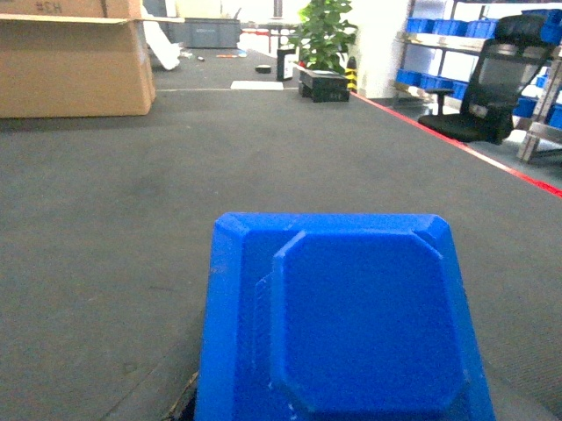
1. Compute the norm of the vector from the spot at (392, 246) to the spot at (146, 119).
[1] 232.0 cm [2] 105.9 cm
[2]
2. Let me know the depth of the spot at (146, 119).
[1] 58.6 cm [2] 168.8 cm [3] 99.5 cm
[3]
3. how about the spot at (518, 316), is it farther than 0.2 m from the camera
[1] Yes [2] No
[1]
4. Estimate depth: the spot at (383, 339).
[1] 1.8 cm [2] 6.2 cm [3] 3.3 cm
[2]
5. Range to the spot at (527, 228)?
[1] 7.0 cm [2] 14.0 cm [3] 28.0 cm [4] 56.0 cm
[4]
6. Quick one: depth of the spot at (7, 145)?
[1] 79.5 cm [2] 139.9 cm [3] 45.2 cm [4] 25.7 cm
[1]
